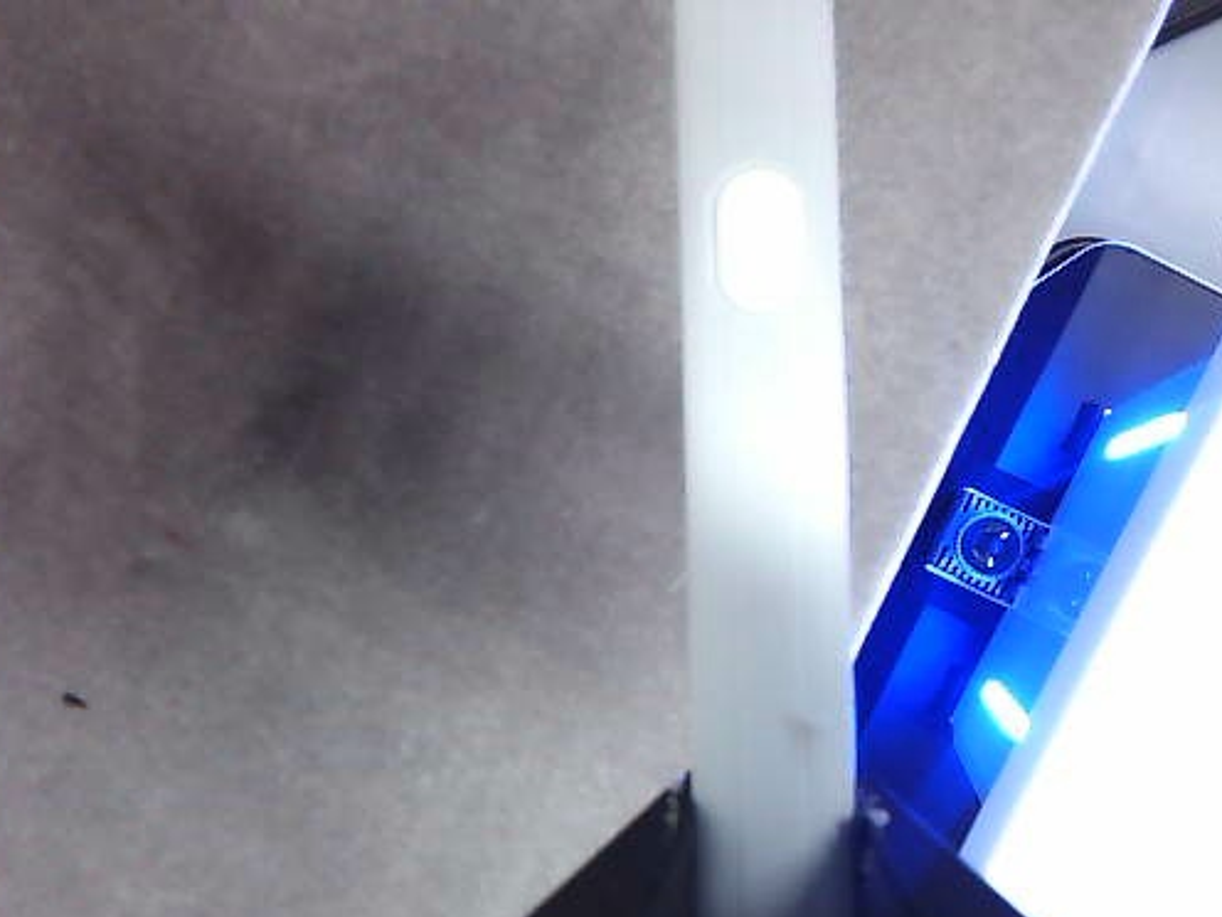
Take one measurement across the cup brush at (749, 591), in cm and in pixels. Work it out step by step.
Physical size ≈ 1.7 cm
Edges: (688, 592), (848, 590)
Size in pixels = sqrt((848 - 688)^2 + (592 - 590)^2) = 160 px
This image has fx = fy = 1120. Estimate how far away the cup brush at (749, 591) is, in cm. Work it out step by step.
Depth = focal length * physical size / size in pixels = 1120 * 1.7 / 160 = 11.9 cm
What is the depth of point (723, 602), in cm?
11.6
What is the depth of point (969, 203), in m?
0.252
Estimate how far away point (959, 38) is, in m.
0.249
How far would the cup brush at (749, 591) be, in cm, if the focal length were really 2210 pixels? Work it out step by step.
Depth = focal length * physical size / size in pixels = 2210 * 1.7 / 160 = 23.5 cm
